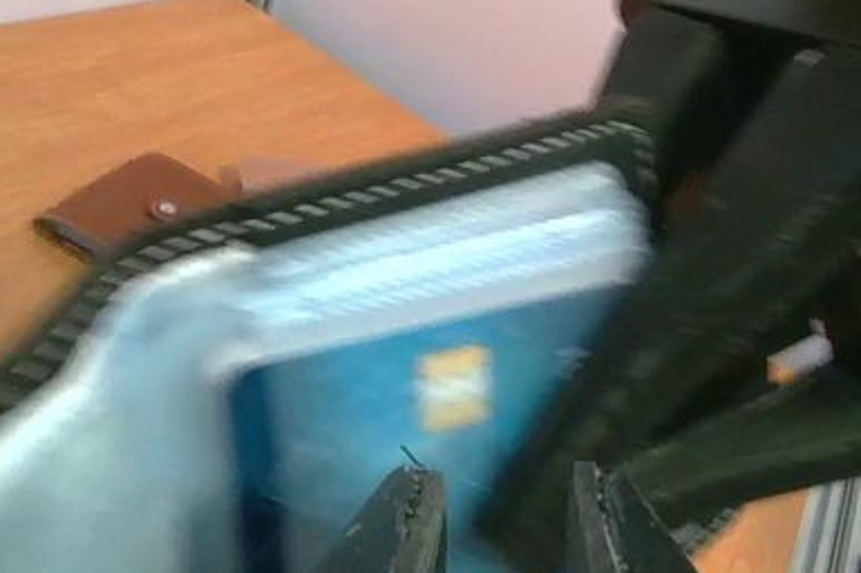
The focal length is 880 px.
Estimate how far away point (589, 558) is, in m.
0.076
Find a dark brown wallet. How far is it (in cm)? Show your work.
Pixel: (153, 189)
Edge pixels: (46, 234), (195, 173)
Apparent size = sqrt((195 - 46)^2 + (234 - 173)^2) = 161 px
True size: about 10.6 cm
Distance = focal length * true size / apparent size = 880 * 10.6 / 161 = 57.9 cm
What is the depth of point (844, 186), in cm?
10.3
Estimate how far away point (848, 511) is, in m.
0.628
